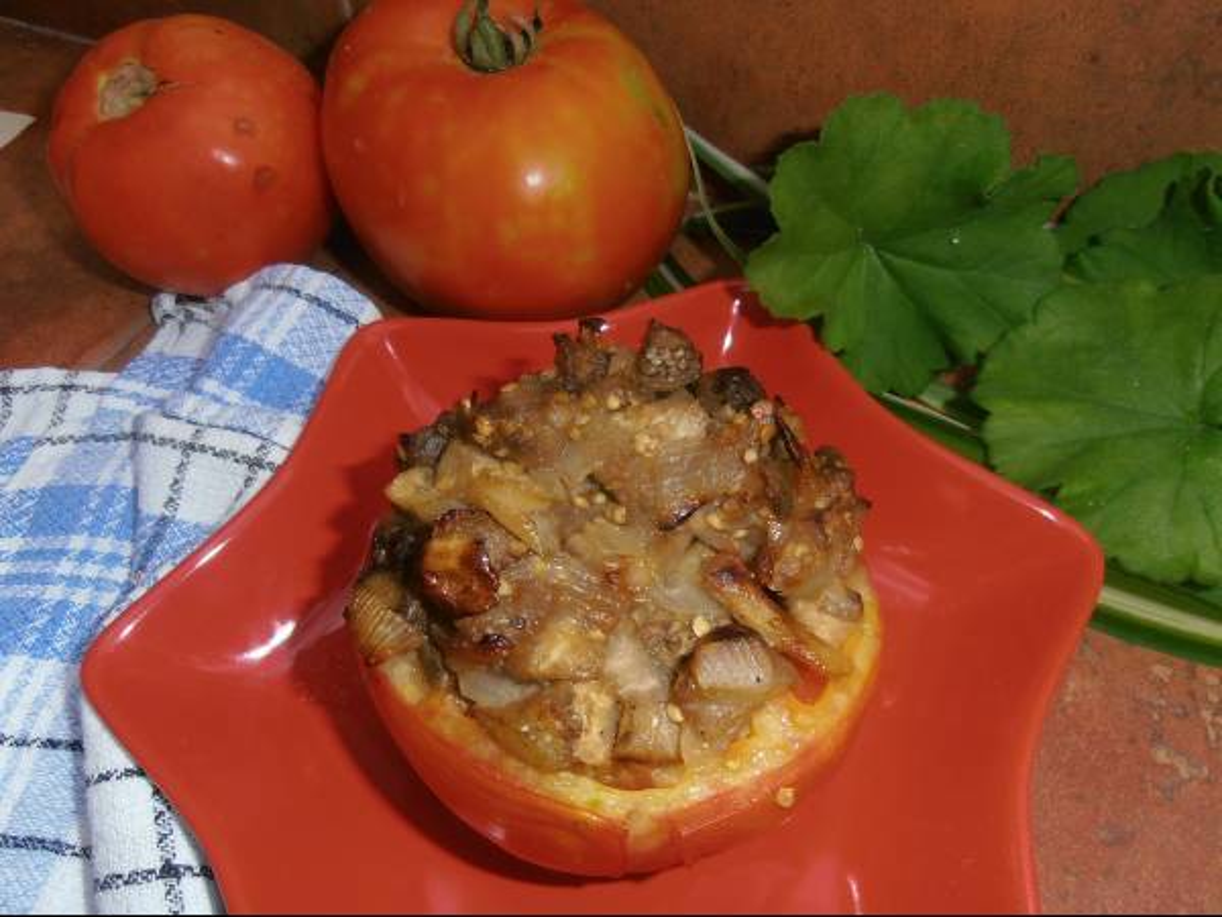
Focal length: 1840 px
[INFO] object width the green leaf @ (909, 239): 7.4 centimeters.
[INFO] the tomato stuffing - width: 9.0 centimeters.
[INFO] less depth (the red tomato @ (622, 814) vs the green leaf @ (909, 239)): The red tomato.
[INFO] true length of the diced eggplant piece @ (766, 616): 3.0 centimeters.
